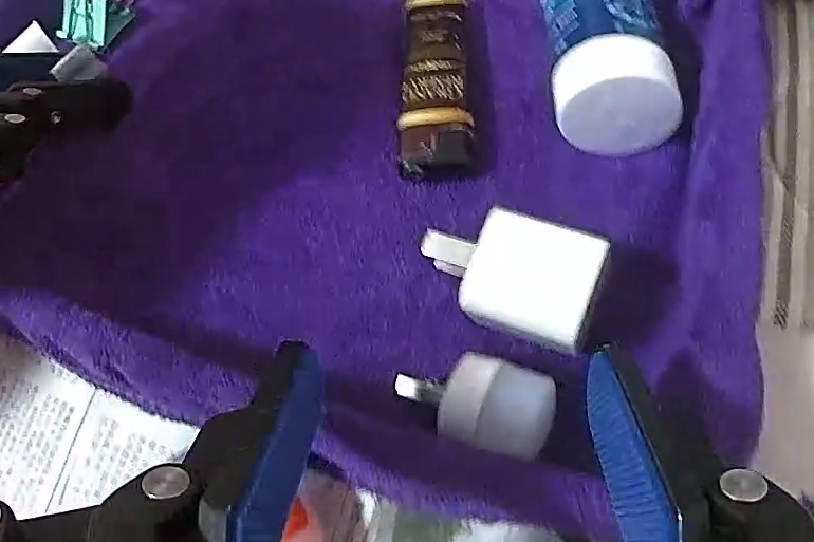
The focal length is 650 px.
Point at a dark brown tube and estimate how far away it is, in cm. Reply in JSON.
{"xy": [437, 82], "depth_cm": 20.4}
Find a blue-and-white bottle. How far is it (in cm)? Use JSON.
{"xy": [599, 35], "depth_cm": 17.2}
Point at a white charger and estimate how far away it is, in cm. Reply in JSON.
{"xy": [525, 283], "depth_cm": 14.6}
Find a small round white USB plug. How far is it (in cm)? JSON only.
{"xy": [504, 405], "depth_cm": 13.4}
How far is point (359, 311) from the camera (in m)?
0.175
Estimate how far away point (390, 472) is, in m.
0.121
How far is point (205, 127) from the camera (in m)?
0.223
